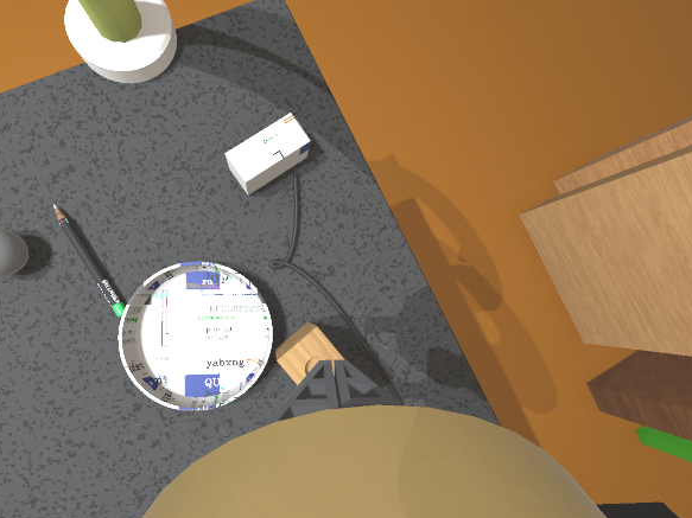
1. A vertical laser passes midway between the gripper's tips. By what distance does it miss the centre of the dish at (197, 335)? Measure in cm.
8.4
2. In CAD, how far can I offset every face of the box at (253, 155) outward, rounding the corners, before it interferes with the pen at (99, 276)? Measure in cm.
14.5
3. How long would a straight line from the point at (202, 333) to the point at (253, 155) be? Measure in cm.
16.4
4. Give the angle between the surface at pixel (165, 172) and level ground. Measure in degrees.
0
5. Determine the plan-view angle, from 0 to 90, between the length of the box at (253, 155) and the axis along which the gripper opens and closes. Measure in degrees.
35
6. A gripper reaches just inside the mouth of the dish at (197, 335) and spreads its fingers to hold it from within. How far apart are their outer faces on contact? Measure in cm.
12.2
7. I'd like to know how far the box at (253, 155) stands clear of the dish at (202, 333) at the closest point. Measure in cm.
7.3
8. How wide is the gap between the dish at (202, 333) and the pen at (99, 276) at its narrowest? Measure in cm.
0.8
